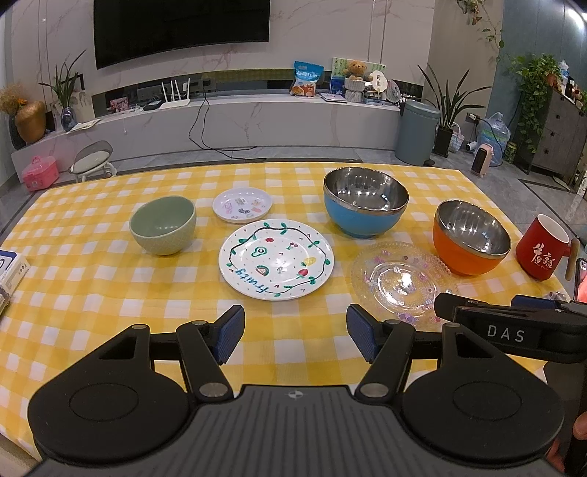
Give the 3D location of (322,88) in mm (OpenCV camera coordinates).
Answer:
(186, -1041, 1599)

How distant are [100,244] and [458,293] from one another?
51.7 cm

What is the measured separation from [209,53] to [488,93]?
2.165m

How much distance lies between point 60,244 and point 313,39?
1.714m

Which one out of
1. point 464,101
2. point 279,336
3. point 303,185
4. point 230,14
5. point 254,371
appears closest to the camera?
point 254,371

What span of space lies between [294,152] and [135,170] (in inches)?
37.50

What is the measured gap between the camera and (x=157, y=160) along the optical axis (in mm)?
1450

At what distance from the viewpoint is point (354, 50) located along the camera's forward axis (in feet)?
4.655

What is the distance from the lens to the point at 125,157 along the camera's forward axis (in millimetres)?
1473

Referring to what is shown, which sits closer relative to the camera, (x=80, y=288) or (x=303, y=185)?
(x=80, y=288)

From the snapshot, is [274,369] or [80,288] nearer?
[274,369]

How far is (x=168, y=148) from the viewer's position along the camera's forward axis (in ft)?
4.889

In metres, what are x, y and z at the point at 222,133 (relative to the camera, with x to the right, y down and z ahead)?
(-0.423, -0.665, 1.491)

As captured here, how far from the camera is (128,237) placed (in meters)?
0.360

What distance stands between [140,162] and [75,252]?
1.376 metres

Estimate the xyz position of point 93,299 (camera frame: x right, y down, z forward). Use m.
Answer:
(-0.253, 0.068, 0.271)

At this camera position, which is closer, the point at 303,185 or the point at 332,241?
the point at 332,241

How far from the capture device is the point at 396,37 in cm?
134.6

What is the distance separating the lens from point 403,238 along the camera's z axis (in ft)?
1.269

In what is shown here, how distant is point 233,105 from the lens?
54.72 inches

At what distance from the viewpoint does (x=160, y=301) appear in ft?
0.926

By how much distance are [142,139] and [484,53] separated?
8.532ft

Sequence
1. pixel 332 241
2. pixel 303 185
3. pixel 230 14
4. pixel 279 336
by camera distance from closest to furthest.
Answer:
pixel 279 336 < pixel 332 241 < pixel 303 185 < pixel 230 14
